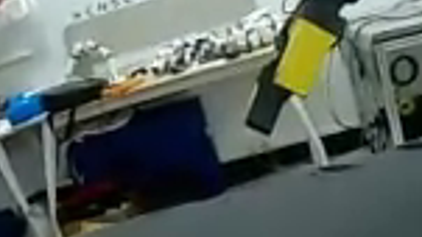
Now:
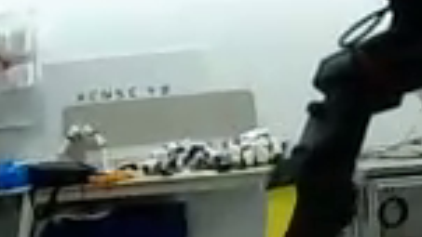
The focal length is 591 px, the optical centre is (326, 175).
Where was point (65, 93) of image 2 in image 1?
[61, 14]
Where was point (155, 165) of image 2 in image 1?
[164, 65]
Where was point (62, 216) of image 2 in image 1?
[83, 133]
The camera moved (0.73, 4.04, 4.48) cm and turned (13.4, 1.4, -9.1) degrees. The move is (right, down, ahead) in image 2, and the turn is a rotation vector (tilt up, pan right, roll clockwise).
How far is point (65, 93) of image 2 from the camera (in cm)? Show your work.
Match in image 1: (61, 14)
Lens distortion: too large to triangulate
Depth: about 298.5 cm
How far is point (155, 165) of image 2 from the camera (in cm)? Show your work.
Match in image 1: (164, 65)
Lens distortion: too large to triangulate
Depth: about 278.3 cm
